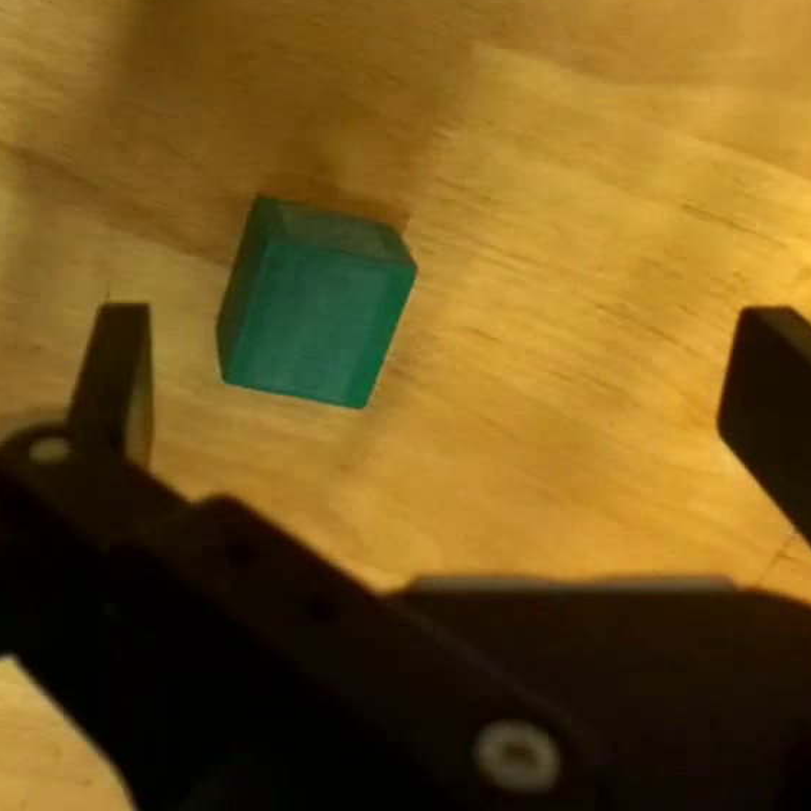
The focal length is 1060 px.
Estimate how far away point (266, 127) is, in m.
0.251
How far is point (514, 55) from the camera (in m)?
0.249
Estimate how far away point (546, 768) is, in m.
0.068
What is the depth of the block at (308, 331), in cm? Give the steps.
Actual size ≈ 4.6 cm
Endpoints: (293, 398), (337, 211)
Size in pixels = √((337 - 293)² + (398 - 211)²) = 192 px
Depth = focal length · actual size / size in pixels = 1060 · 4.6 / 192 = 25.4 cm
